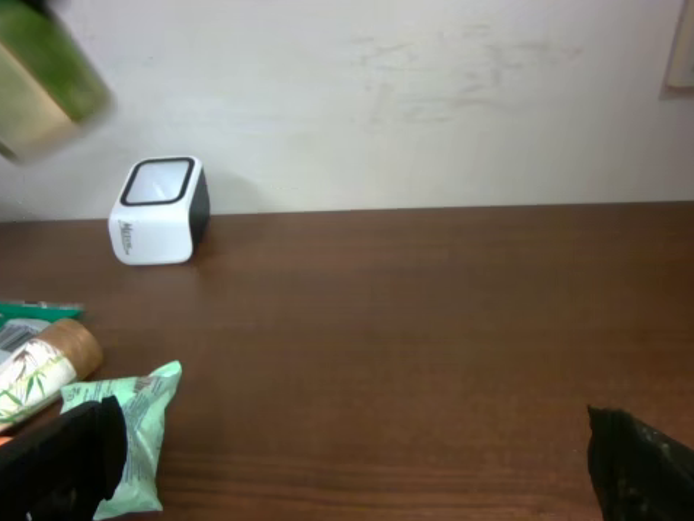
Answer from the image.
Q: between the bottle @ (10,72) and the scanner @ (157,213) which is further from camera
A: the scanner
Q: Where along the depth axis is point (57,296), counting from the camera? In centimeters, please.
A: about 48.8 cm
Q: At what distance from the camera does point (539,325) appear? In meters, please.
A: about 0.401 m
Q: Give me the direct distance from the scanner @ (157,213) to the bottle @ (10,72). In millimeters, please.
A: about 300 mm
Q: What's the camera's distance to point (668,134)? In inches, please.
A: about 22.8 in
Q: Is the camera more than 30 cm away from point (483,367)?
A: yes
